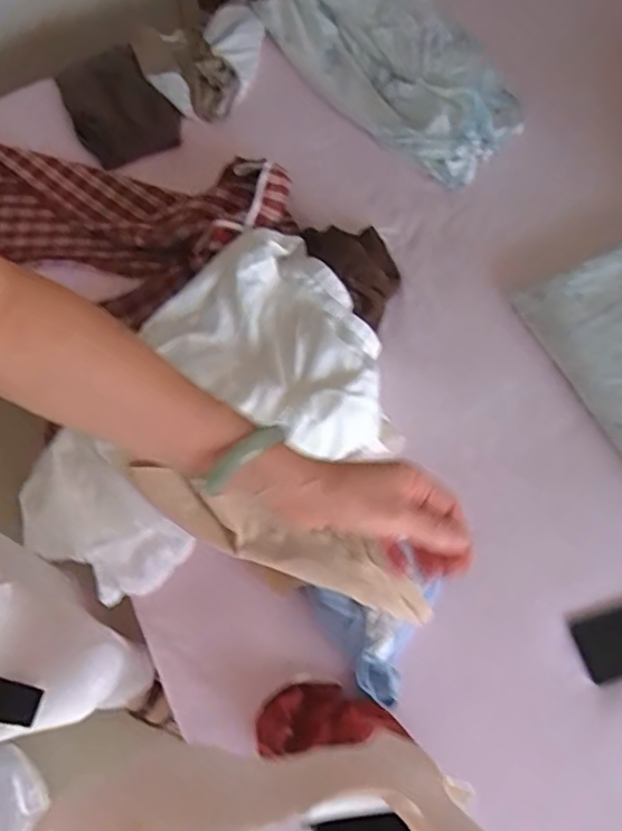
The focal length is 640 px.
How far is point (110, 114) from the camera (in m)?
1.192
